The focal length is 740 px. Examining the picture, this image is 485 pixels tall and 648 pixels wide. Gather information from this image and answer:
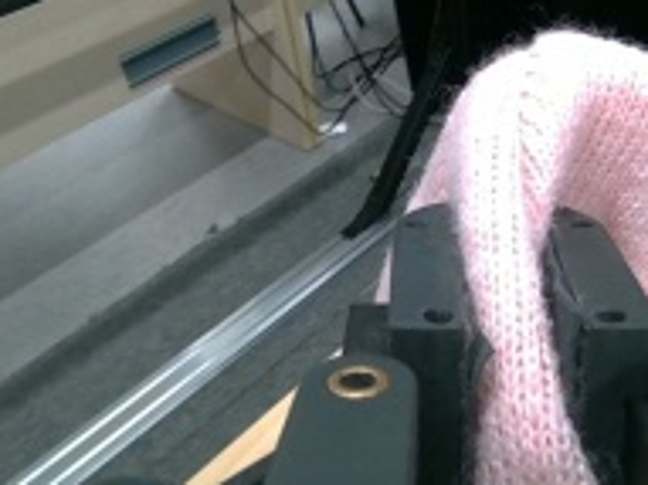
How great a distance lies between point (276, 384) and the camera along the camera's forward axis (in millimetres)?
1259

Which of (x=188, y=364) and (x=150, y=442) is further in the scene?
(x=188, y=364)

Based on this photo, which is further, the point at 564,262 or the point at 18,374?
the point at 18,374

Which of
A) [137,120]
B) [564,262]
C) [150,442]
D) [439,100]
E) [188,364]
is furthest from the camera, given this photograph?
[137,120]

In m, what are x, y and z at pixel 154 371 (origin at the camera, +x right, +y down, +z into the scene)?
(-0.286, 0.221, 1.318)

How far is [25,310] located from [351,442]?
153.4 cm

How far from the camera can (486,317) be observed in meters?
0.09

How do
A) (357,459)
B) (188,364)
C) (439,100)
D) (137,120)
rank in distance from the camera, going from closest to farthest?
(357,459), (188,364), (439,100), (137,120)

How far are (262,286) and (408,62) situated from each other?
0.57 metres

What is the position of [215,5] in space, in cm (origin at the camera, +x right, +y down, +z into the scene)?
(-20.6, -46.1, 145.4)

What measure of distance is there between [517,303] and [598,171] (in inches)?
1.94

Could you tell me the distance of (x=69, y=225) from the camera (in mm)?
1671

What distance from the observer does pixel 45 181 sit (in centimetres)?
181.4

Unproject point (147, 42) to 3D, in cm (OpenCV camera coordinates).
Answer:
(-31.8, -36.7, 138.9)

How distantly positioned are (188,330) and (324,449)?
1342 mm

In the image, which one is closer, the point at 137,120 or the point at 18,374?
the point at 18,374

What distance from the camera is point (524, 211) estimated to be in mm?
105

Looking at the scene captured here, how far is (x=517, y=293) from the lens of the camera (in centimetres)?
9.2

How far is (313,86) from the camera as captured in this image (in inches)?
68.63

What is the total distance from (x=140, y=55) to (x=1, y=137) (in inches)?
11.02

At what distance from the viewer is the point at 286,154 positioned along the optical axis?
69.51 inches

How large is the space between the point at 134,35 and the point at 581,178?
4.412ft

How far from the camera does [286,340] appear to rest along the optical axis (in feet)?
4.35
